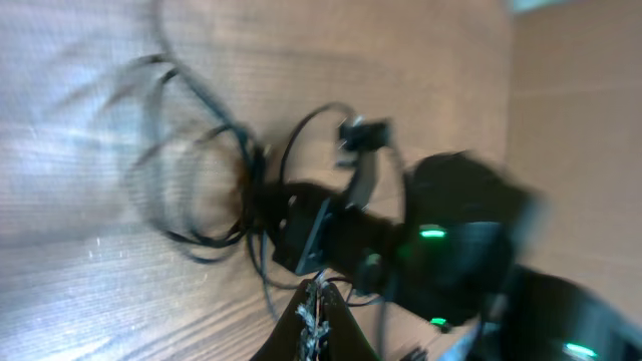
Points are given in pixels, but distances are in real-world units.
> How far do you reckon the spot at pixel (82, 21) is from the spot at pixel (237, 223)? Answer in a sentence.
The distance separating the spot at pixel (82, 21) and the spot at pixel (237, 223) is roughly 20.3 cm.
> In this picture, how far from the camera is the spot at pixel (371, 41)? Answer in a sentence.
The spot at pixel (371, 41) has a depth from the camera of 45.0 cm.
> Estimate depth: the spot at pixel (191, 209). Answer in a sentence.
In this image, the depth of the spot at pixel (191, 209) is roughly 29.5 cm.
> What's the distance from my viewpoint to the spot at pixel (153, 40)? Answer in a sentence.
Measured from the camera, the spot at pixel (153, 40) is 26.3 cm away.
> Work out whether the spot at pixel (237, 301) or the spot at pixel (82, 21) is the more distant one. Answer in a sentence.
As for the spot at pixel (237, 301) and the spot at pixel (82, 21), the farther away is the spot at pixel (237, 301).
